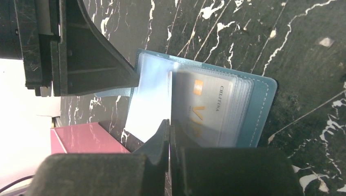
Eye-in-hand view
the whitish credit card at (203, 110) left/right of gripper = right
